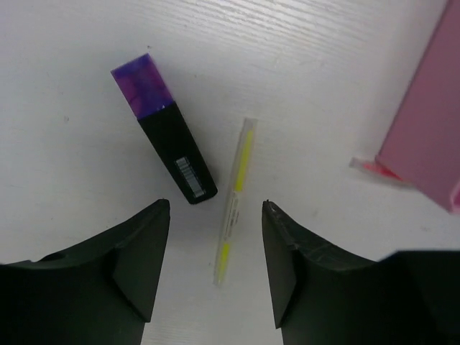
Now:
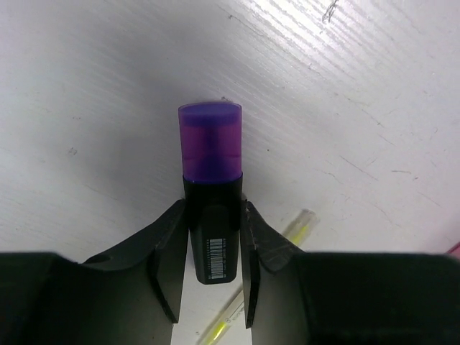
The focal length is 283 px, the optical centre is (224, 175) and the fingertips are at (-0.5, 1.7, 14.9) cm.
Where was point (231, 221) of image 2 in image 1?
[183, 140]
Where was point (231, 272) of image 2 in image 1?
[210, 187]
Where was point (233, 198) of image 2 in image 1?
[174, 121]
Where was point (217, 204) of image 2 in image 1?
[164, 129]
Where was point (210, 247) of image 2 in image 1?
[179, 168]
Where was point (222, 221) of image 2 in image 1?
[176, 142]
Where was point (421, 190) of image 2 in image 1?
[333, 73]
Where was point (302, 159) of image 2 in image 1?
[224, 76]
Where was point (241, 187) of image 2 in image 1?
[179, 110]
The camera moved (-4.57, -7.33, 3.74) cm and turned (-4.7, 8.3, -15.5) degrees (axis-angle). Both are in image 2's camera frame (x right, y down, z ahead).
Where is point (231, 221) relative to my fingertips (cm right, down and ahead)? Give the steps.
Match in image 1: (183, 140)
Lens distortion: small
Corrected for the turn = (183, 140) rotated by (4.7, -8.3, 15.5) degrees = (154, 99)
Disparity in y = 99 - 221 = -122 px
Pixels from centre = 99 - 175 = -76 px
Depth = (focal length * move down - pixels from centre * move ahead) / disparity = (283 * (-7.33) - (-76) * 3.74) / (-122) = (-2074.39 - (-284.24)) / (-122) = -1790.15 / (-122) = 14.7 cm
Right of the camera = (x - centre x) * depth / focal length = (231 - 224) * 14.7 / 283 = 0.4 cm
Down from the camera = (y - centre y) * depth / focal length = (221 - 175) * 14.7 / 283 = 2.4 cm
From the fingertips = (right, down, depth) - fingertips = (0.4, 2.4, 14.7) - (-0.5, 1.7, 14.9) = (0.9, 0.7, -0.2) cm
Between the fingers? yes
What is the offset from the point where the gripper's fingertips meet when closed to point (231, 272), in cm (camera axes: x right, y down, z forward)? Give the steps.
Match in image 1: (210, 187)
Lens distortion: small
Corrected for the turn = (210, 187) rotated by (4.7, -8.3, 15.5) degrees = (169, 154)
Disparity in y = 154 - 272 = -118 px
Pixels from centre = 154 - 175 = -21 px
Depth = (focal length * move down - pixels from centre * move ahead) / disparity = (283 * (-7.33) - (-21) * 3.74) / (-118) = (-2074.39 - (-78.54)) / (-118) = -1995.85 / (-118) = 16.9 cm
Right of the camera = (x - centre x) * depth / focal length = (231 - 224) * 16.9 / 283 = 0.4 cm
Down from the camera = (y - centre y) * depth / focal length = (272 - 175) * 16.9 / 283 = 5.8 cm
From the fingertips = (right, down, depth) - fingertips = (0.4, 5.8, 16.9) - (-0.5, 1.7, 14.9) = (0.9, 4.1, 2.0) cm
Between the fingers? no
